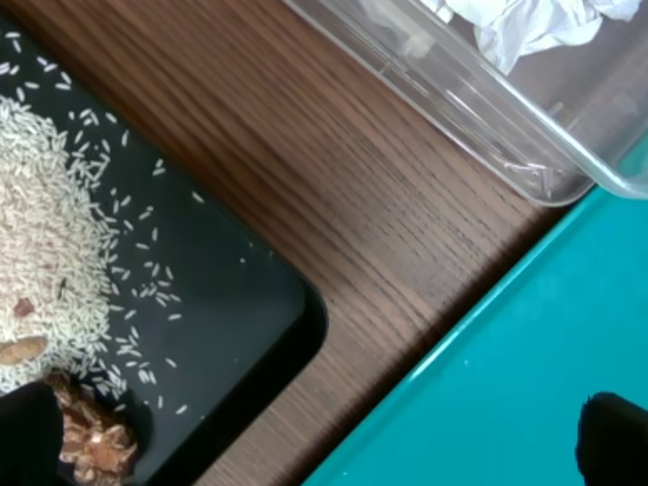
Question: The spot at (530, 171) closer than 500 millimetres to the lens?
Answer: yes

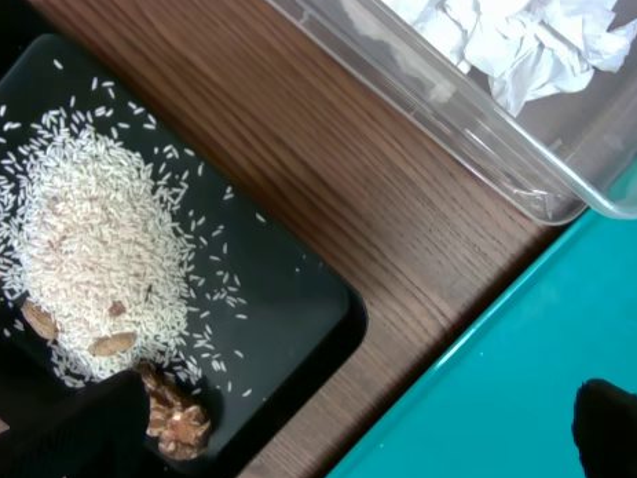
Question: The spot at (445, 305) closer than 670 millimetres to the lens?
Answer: yes

